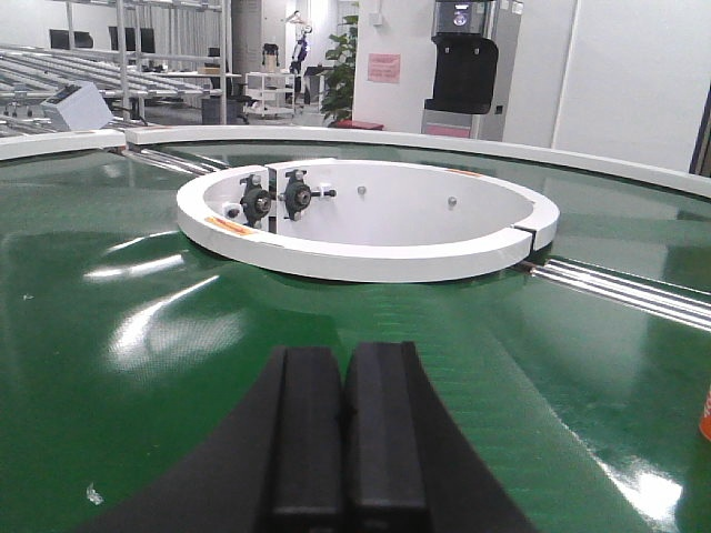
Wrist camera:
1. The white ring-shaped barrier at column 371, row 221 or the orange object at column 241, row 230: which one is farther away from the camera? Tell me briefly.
That would be the white ring-shaped barrier.
